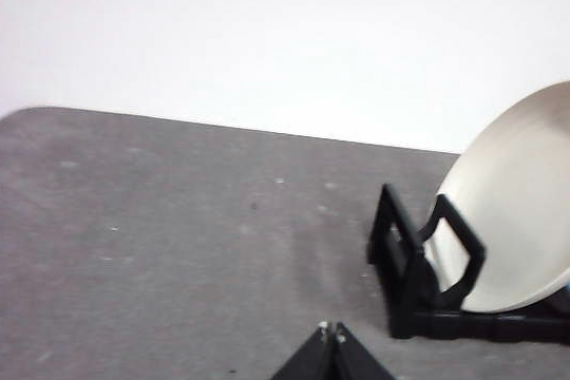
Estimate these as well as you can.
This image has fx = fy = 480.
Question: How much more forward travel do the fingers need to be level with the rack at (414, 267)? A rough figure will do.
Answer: Around 0.21 m forward.

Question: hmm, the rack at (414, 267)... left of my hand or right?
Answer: Right, judging by the image.

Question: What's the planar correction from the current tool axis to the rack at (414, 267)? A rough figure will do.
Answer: You'd move 0.06 m right and 0.06 m down.

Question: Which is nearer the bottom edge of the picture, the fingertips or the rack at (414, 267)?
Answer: The fingertips are closer to the bottom edge than the rack at (414, 267).

